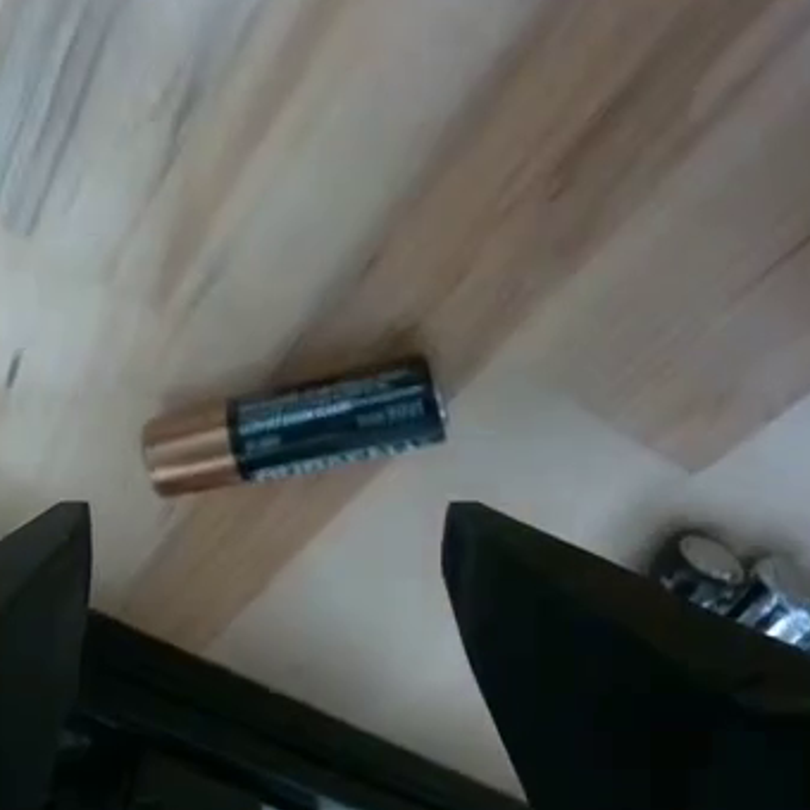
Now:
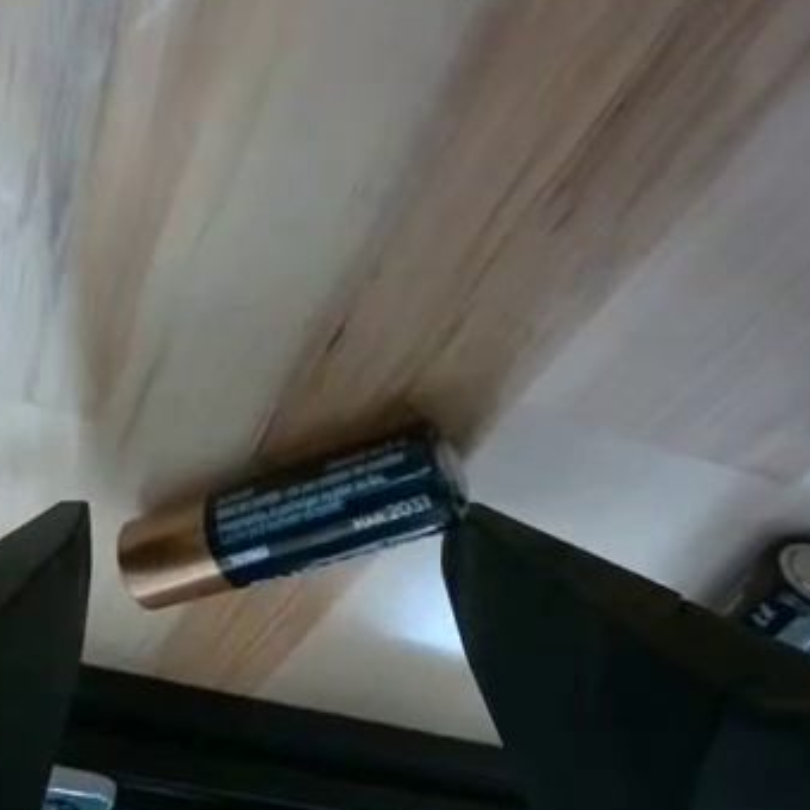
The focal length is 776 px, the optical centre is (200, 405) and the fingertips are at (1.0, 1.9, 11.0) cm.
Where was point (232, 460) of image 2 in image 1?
[259, 370]
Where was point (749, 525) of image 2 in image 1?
[660, 510]
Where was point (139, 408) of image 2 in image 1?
[193, 307]
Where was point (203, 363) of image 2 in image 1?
[261, 268]
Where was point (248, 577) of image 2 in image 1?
[260, 473]
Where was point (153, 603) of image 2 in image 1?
[167, 489]
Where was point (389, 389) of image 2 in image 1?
[402, 320]
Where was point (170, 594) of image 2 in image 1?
[185, 481]
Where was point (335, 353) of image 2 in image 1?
[368, 277]
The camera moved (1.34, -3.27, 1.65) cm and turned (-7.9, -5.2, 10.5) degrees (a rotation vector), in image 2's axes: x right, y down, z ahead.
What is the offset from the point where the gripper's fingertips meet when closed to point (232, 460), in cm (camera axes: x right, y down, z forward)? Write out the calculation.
Same point in image 1: (259, 370)
Lens distortion: small
Corrected for the turn = (259, 370) rotated by (7.9, 5.2, -10.5) degrees = (314, 244)
Disparity in y = 244 - 460 = -216 px
Pixels from centre = 244 - 405 = -161 px
Depth = (focal length · move down - pixels from centre · move ahead) / disparity = (776 · (-3.27) - (-161) · 1.65) / (-216) = (-2537.52 - (-265.65)) / (-216) = -2271.87 / (-216) = 10.5 cm
Right of the camera = (x - centre x) · depth / focal length = (232 - 200) · 10.5 / 776 = 0.4 cm
Down from the camera = (y - centre y) · depth / focal length = (460 - 405) · 10.5 / 776 = 0.7 cm
From the fingertips = (right, down, depth) - fingertips = (0.4, 0.7, 10.5) - (1.0, 1.9, 11.0) = (-0.6, -1.2, -0.5) cm
Between the fingers? maybe
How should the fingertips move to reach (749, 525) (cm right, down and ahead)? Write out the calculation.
Same point in image 1: (660, 510)
Lens distortion: small
Corrected for the turn = (660, 510) rotated by (7.9, 5.2, -10.5) degrees = (762, 309)
Disparity in y = 309 - 525 = -216 px
Pixels from centre = 309 - 405 = -96 px
Depth = (focal length · move down - pixels from centre · move ahead) / disparity = (776 · (-3.27) - (-96) · 1.65) / (-216) = (-2537.52 - (-158.4)) / (-216) = -2379.12 / (-216) = 11.0 cm
Right of the camera = (x - centre x) · depth / focal length = (749 - 200) · 11.0 / 776 = 7.8 cm
Down from the camera = (y - centre y) · depth / focal length = (525 - 405) · 11.0 / 776 = 1.7 cm
From the fingertips = (right, down, depth) - fingertips = (7.8, 1.7, 11.0) - (1.0, 1.9, 11.0) = (6.8, -0.2, 0.0) cm
Between the fingers? no
